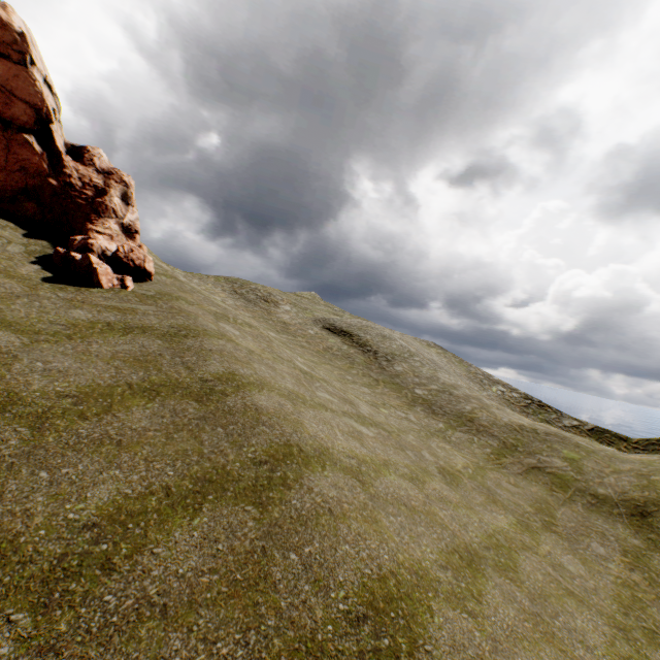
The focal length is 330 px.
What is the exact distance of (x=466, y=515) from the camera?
10539 mm

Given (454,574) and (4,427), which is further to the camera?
(454,574)

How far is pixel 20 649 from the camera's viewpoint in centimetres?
363

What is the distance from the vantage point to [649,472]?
17.1 metres

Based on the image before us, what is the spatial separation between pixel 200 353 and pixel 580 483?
1923 centimetres

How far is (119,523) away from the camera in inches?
200

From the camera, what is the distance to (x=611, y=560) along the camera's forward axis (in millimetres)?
11797

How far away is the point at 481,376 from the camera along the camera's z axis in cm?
4503

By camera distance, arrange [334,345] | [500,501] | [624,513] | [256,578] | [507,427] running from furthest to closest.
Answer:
1. [334,345]
2. [507,427]
3. [624,513]
4. [500,501]
5. [256,578]

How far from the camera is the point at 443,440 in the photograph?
18641 mm

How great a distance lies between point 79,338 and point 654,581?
64.1 ft

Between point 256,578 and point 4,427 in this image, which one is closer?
point 256,578

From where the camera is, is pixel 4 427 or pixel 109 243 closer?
pixel 4 427

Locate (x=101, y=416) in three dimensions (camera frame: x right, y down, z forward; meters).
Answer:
(-4.70, 1.77, 6.79)

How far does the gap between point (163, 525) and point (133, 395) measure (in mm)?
3434

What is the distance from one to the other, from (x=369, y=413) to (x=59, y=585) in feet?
42.9

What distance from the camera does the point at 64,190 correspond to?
14.8 m

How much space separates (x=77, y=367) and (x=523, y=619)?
11.4 metres

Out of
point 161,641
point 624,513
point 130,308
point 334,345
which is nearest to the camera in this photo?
point 161,641

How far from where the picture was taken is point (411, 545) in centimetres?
709

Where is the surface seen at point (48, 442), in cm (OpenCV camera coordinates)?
(-501, 201, 588)

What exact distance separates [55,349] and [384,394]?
1897cm

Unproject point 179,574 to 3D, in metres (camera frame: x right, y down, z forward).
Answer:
(-2.14, 3.50, 4.71)
